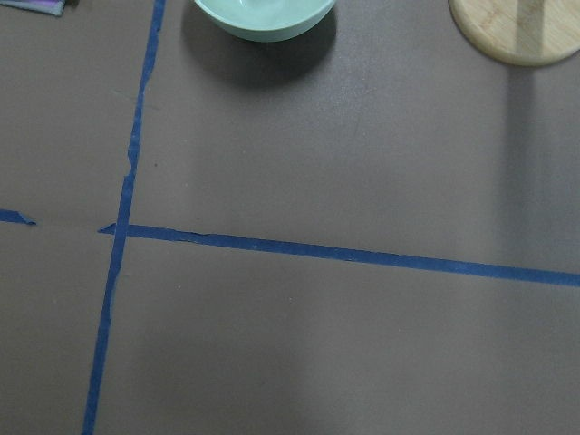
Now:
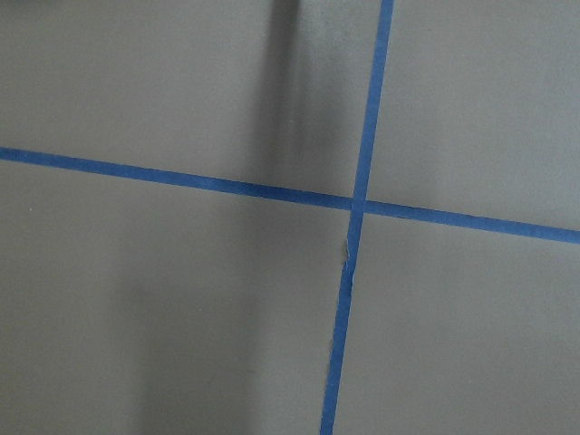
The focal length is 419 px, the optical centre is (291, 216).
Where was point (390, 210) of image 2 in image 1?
out of view
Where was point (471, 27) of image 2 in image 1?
out of view
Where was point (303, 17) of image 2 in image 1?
[538, 104]
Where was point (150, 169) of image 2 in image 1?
[404, 256]
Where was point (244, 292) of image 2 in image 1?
[505, 374]
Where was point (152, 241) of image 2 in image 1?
[411, 326]
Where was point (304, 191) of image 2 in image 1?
[555, 272]
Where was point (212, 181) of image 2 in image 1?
[465, 265]
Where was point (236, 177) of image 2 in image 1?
[488, 260]
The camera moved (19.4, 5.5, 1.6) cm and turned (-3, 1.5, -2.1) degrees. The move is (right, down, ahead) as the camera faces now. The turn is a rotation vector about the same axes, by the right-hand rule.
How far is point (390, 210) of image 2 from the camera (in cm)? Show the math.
Match in image 1: out of view, so can't triangulate
Depth by eye ≈ 32.9 cm
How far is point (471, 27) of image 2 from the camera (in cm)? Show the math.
Match in image 1: out of view, so can't triangulate
Depth by eye ≈ 33.6 cm
